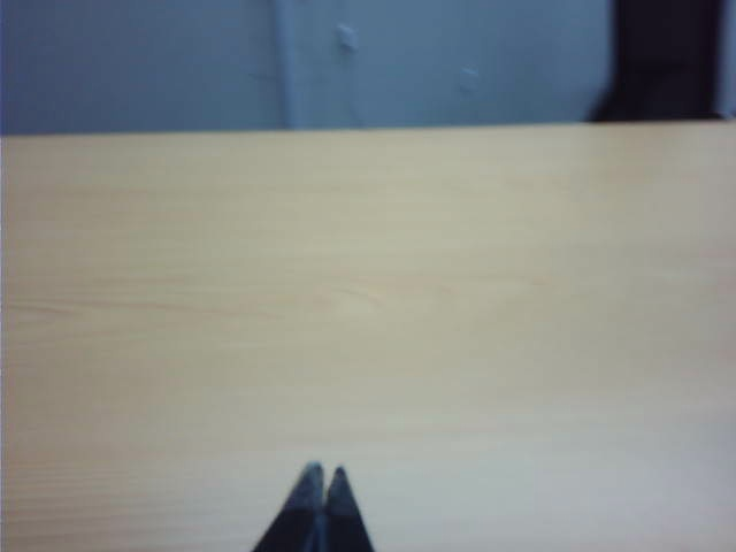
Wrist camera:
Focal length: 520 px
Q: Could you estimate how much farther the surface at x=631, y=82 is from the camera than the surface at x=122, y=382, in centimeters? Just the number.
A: 133.4
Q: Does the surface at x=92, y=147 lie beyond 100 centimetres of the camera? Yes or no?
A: no
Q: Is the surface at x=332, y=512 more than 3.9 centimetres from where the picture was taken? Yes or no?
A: yes
